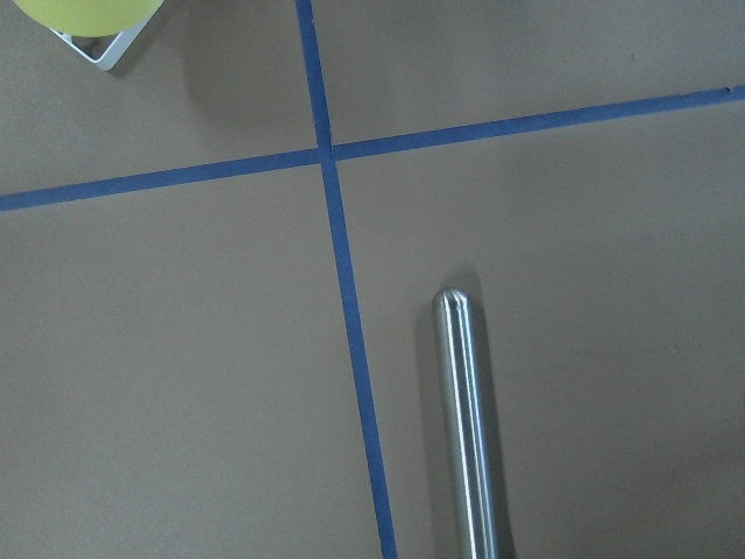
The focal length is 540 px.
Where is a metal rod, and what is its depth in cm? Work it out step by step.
Pixel: (451, 305)
Edge pixels: (446, 426), (482, 422)
Size in the image = √((482 − 446)² + (426 − 422)²) = 36 px
Physical size ≈ 2.3 cm
Distance = focal length × physical size ÷ size in the image = 540 × 2.3 ÷ 36 = 34.5 cm
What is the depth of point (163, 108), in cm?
34.1
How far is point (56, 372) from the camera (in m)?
0.34
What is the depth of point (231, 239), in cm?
34.5
